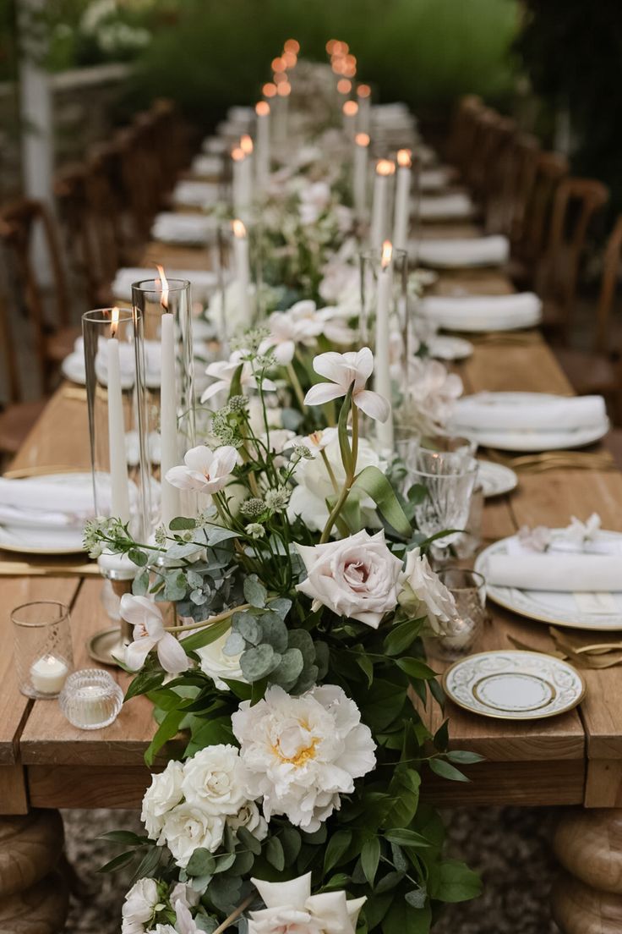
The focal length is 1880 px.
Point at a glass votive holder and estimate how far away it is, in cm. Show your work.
Pixel: (42, 647)
Edge pixels: (40, 600), (43, 700)
Apparent size = √((43 - 40)² + (700 - 600)²) = 100 px
Physical size ≈ 11.6 cm
Depth = focal length · physical size / apparent size = 1880 · 11.6 / 100 = 218.1 cm
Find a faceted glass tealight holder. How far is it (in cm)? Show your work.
Pixel: (90, 699)
Edge pixels: (61, 709), (120, 689)
Apparent size = √((120 - 61)² + (709 - 689)²) = 62 px
Physical size ≈ 7.1 cm
Depth = focal length · physical size / apparent size = 1880 · 7.1 / 62 = 215.3 cm
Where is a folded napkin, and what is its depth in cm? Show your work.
Pixel: (528, 413)
Edge pixels: (453, 413), (604, 411)
Apparent size = √((604 - 453)² + (413 - 411)²) = 151 px
Physical size ≈ 24.0 cm
Depth = focal length · physical size / apparent size = 1880 · 24.0 / 151 = 298.8 cm
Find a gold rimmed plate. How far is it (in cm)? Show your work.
Pixel: (514, 685)
Edge pixels: (443, 682), (585, 689)
Apparent size = √((585 - 443)² + (689 - 682)²) = 142 px
Physical size ≈ 16.6 cm
Depth = focal length · physical size / apparent size = 1880 · 16.6 / 142 = 219.8 cm
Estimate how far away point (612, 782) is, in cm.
215.7
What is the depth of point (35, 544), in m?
2.54
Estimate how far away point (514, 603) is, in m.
2.38
